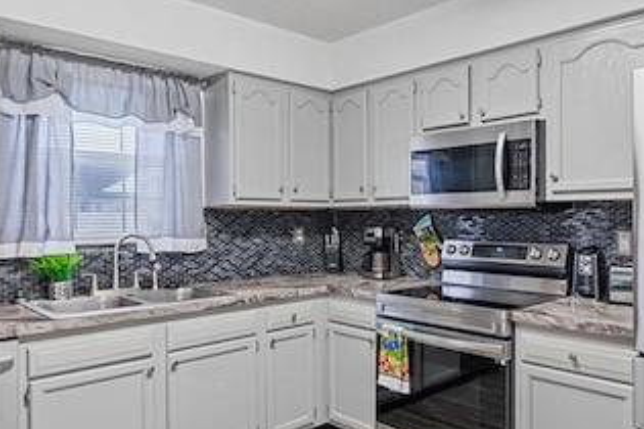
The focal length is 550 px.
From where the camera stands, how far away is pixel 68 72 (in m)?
3.02

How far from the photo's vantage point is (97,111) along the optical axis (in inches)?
123

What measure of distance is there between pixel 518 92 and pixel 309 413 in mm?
2169

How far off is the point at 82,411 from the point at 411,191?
1953 mm

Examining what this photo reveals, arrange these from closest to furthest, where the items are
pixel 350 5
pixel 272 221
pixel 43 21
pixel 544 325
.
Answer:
pixel 544 325, pixel 43 21, pixel 350 5, pixel 272 221

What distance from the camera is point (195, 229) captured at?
3479 millimetres

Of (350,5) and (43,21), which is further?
(350,5)

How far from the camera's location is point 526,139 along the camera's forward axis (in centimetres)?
258

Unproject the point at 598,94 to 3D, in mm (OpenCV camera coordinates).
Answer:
(1257, -543, 2354)

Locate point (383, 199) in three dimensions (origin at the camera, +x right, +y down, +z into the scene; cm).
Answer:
(40, -10, 342)

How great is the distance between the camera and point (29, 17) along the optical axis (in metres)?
2.59

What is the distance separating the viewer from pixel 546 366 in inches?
87.8

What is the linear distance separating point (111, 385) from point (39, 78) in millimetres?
1562

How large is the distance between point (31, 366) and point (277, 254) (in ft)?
6.03

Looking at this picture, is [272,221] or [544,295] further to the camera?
[272,221]

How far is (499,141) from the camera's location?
2.63 meters

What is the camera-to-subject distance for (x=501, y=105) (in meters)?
2.76

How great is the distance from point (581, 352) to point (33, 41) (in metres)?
2.96

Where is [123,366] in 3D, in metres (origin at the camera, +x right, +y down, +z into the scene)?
(-0.86, 0.67, 2.55)

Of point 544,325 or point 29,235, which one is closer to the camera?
point 544,325

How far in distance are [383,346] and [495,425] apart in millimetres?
702

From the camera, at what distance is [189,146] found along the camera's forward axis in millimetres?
3518

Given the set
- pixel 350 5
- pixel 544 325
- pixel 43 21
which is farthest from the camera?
pixel 350 5
